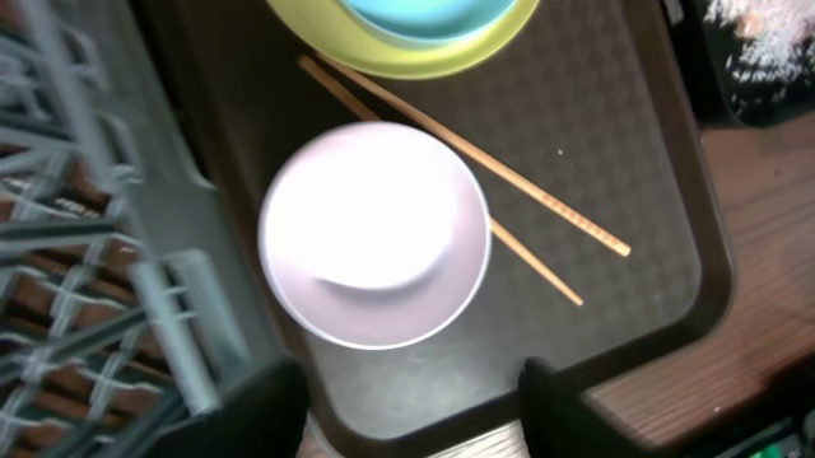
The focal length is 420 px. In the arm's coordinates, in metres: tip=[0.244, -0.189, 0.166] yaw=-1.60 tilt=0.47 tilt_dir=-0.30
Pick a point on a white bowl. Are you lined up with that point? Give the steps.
White bowl: pixel (375, 239)
Where the gripper would land: (373, 279)
Gap right in the image: about 0.000 m
Gap up in the image: about 0.025 m
Image right, in the arm's axes = (cos(yaw), sin(yaw)) = (cos(-1.60), sin(-1.60)) = (-0.029, -1.000)
Image up, in the arm's axes = (-sin(yaw), cos(yaw)) = (1.000, -0.029)
Move = gap right * image right + gap up * image up = 0.000 * (-0.029, -1.000) + 0.025 * (1.000, -0.029) = (0.025, -0.001) m
New position = tip + move = (0.244, -0.189) + (0.025, -0.001) = (0.269, -0.190) m
Length of the move = sqrt(0.025^2 + (-0.001)^2) = 0.025 m
Lined up (within 0.02 m)? 0.025 >= 0.02, so no
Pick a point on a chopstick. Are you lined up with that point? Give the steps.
Chopstick: pixel (411, 112)
Where the gripper would land: (373, 279)
Gap right in the image: about 0.023 m
Gap up in the image: about 0.106 m
Image right, in the arm's axes = (cos(yaw), sin(yaw)) = (cos(-1.60), sin(-1.60)) = (-0.029, -1.000)
Image up, in the arm's axes = (-sin(yaw), cos(yaw)) = (1.000, -0.029)
Move = gap right * image right + gap up * image up = 0.023 * (-0.029, -1.000) + 0.106 * (1.000, -0.029) = (0.105, -0.026) m
New position = tip + move = (0.244, -0.189) + (0.105, -0.026) = (0.349, -0.215) m
Length of the move = sqrt(0.105^2 + (-0.026)^2) = 0.108 m
Lined up (within 0.02 m)? 0.108 >= 0.02, so no
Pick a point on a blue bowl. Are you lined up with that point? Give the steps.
Blue bowl: pixel (414, 23)
Where the gripper would land: (373, 279)
Gap right in the image: about 0.022 m
Gap up in the image: about 0.161 m
Image right, in the arm's axes = (cos(yaw), sin(yaw)) = (cos(-1.60), sin(-1.60)) = (-0.029, -1.000)
Image up, in the arm's axes = (-sin(yaw), cos(yaw)) = (1.000, -0.029)
Move = gap right * image right + gap up * image up = 0.022 * (-0.029, -1.000) + 0.161 * (1.000, -0.029) = (0.160, -0.027) m
New position = tip + move = (0.244, -0.189) + (0.160, -0.027) = (0.404, -0.216) m
Length of the move = sqrt(0.160^2 + (-0.027)^2) = 0.162 m
Lined up (within 0.02 m)? 0.162 >= 0.02, so no
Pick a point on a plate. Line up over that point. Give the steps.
Plate: pixel (318, 19)
Where the gripper would land: (373, 279)
Gap right in the image: about -0.036 m
Gap up in the image: about 0.158 m
Image right, in the arm's axes = (cos(yaw), sin(yaw)) = (cos(-1.60), sin(-1.60)) = (-0.029, -1.000)
Image up, in the arm's axes = (-sin(yaw), cos(yaw)) = (1.000, -0.029)
Move = gap right * image right + gap up * image up = -0.036 * (-0.029, -1.000) + 0.158 * (1.000, -0.029) = (0.159, 0.031) m
New position = tip + move = (0.244, -0.189) + (0.159, 0.031) = (0.403, -0.158) m
Length of the move = sqrt(0.159^2 + 0.031^2) = 0.162 m
Lined up already (within 0.02 m)? 0.162 >= 0.02, so no
